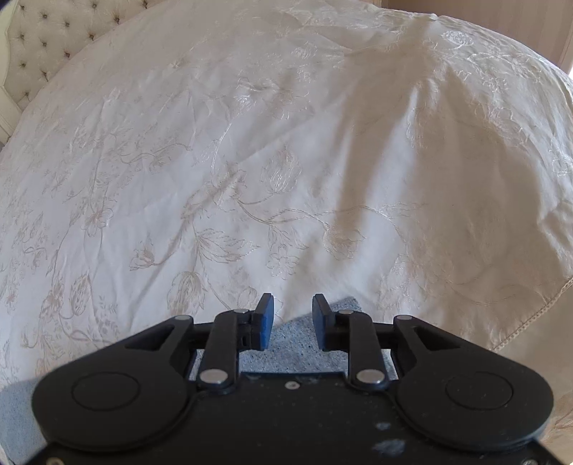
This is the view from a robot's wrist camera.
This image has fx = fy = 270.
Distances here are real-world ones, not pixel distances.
direct distance point column 330, row 230–point column 208, row 171: 0.186 m
point column 208, row 171 camera distance: 0.344 m
point column 291, row 225 depth: 0.295 m
point column 286, row 203 depth: 0.305 m
depth excess of point column 330, row 230 over point column 353, row 352: 0.214 m
